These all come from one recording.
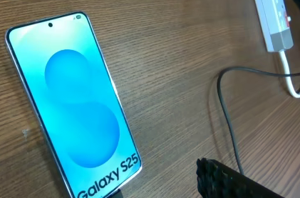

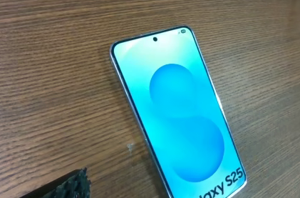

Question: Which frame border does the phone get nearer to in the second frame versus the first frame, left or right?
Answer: right

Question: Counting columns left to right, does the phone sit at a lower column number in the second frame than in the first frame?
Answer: no

